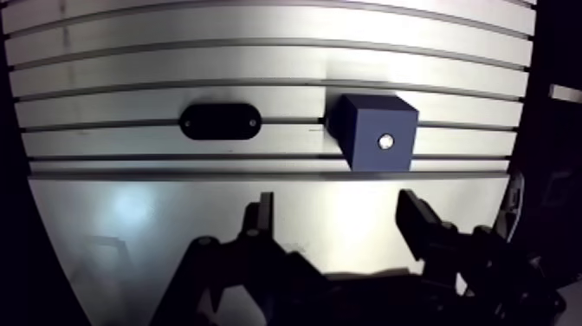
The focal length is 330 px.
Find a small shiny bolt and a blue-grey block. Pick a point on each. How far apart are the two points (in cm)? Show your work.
Small shiny bolt: at (386, 140), depth ≈ 36.0 cm
Blue-grey block: at (368, 117), depth ≈ 34.8 cm
Gap in the image plane ≈ 3.4 cm
Depth gap = 36.0 - 34.8 = 1.2 cm
Distance = √(gap in the image plane² + depth gap²) = √(3.4² + 1.2²) = 3.6 cm
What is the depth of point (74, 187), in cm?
43.9
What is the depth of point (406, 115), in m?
0.348
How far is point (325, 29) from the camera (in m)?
0.371
